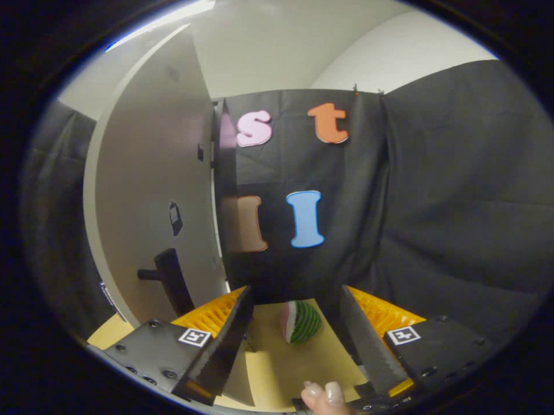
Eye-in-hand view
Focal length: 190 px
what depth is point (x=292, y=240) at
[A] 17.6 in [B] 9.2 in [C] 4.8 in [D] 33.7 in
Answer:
[D]
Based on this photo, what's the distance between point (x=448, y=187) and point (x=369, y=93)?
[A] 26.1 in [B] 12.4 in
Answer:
[A]
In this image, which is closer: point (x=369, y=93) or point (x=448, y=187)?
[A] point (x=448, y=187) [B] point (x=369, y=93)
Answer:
[A]
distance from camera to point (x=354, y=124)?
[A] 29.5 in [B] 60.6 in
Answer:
[A]
